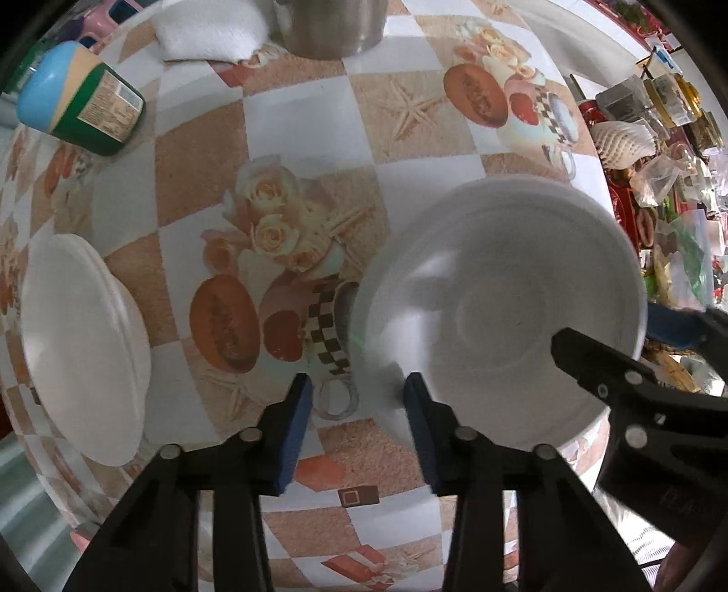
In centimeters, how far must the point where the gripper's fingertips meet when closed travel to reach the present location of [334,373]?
1.4

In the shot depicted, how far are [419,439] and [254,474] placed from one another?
5.5 cm

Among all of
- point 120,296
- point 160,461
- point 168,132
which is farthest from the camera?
point 168,132

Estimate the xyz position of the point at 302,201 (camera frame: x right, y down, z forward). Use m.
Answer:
(-0.027, -0.054, 0.128)

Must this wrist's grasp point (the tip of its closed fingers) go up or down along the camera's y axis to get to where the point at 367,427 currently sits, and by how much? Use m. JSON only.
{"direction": "down", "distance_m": 0.030}

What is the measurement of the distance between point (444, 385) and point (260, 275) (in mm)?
106

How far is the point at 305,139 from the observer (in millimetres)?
124

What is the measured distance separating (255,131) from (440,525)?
28.9 centimetres

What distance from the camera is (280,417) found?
3.46 inches

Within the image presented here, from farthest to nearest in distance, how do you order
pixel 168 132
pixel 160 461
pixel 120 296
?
pixel 168 132
pixel 120 296
pixel 160 461

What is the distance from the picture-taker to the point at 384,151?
0.127 meters

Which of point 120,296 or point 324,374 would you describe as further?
point 324,374

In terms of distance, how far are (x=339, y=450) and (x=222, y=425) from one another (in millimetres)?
70

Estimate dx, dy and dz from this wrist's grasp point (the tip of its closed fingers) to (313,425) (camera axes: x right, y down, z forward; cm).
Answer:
(-2.4, 2.8, 1.2)

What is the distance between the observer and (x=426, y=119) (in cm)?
12.5

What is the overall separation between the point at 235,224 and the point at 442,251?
0.101m

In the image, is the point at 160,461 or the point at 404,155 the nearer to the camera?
the point at 160,461

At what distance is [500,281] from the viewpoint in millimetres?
125

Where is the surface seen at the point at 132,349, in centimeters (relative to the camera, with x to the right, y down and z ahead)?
(-9.4, 1.6, 8.9)

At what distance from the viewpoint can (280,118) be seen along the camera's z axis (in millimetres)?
121

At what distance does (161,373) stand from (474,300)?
0.586ft

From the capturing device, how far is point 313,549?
6.17 inches

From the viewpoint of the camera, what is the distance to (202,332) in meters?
0.132

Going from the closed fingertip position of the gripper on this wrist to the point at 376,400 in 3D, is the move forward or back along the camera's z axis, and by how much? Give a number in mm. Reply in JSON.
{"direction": "back", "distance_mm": 20}

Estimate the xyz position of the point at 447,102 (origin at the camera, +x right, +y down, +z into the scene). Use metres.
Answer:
(0.053, -0.121, 0.123)

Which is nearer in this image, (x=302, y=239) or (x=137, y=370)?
(x=137, y=370)

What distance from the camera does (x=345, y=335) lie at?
0.451 feet
